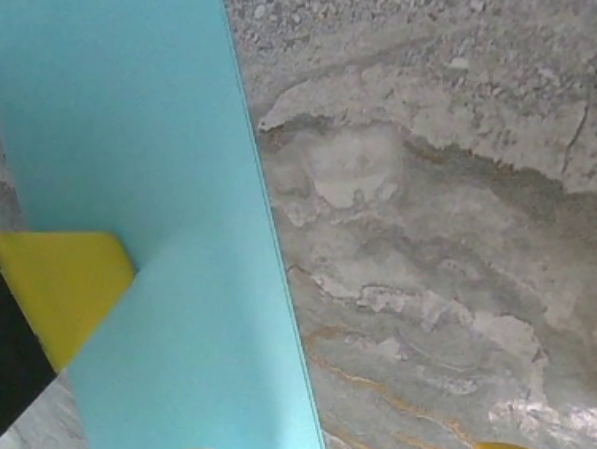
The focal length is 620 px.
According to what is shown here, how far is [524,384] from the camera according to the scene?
10.7cm

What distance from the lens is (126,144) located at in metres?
0.18

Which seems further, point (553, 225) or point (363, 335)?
point (363, 335)

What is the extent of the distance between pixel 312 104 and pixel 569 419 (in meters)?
0.08

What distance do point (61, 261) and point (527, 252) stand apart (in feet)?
0.37

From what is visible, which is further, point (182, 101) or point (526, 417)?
point (182, 101)

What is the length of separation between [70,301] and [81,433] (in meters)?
0.14

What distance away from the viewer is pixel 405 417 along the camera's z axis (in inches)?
5.09

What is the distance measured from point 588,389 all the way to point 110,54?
0.475 ft

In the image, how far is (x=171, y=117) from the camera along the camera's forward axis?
16.2 cm

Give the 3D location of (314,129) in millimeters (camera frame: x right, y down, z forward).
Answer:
(3, -19, 128)

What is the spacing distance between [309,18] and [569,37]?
52 millimetres

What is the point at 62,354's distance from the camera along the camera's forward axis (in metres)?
0.15

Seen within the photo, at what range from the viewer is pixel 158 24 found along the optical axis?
0.513 ft

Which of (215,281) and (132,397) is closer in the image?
(215,281)

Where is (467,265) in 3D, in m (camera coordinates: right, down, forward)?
(0.030, 0.007, 0.109)

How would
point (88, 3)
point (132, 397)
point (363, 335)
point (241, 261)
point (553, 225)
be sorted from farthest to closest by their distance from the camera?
point (132, 397) > point (88, 3) > point (241, 261) > point (363, 335) > point (553, 225)

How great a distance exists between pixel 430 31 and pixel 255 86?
0.151 feet

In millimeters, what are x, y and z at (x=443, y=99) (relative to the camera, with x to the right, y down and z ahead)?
(25, -21, 105)

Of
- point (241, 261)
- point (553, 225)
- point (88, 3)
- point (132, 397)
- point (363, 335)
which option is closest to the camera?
point (553, 225)

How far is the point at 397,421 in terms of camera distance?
13.1 cm

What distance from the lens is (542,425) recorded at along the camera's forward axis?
0.347ft

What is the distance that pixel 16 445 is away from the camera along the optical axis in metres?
0.34
